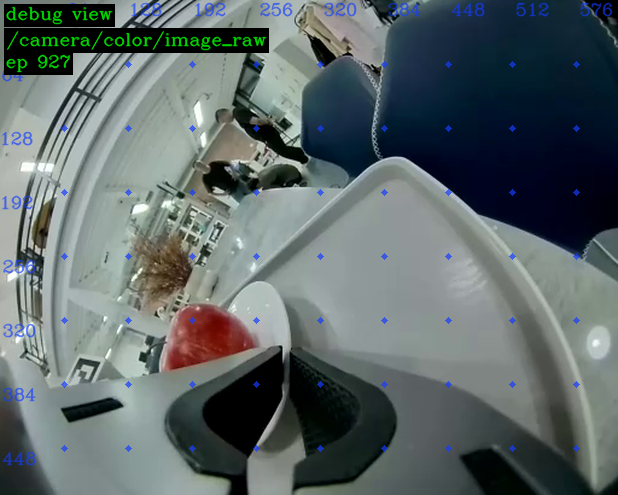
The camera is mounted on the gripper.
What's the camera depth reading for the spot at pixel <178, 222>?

Approx. 204.1cm

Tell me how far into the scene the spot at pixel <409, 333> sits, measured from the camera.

Approx. 8.6cm

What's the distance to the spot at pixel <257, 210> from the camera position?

Approx. 50.6cm

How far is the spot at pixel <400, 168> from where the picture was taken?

Approx. 12.7cm

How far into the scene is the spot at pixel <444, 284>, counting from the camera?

Approx. 8.5cm

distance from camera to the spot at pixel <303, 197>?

Approx. 30.9cm

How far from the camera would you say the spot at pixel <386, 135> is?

Approx. 31.1cm

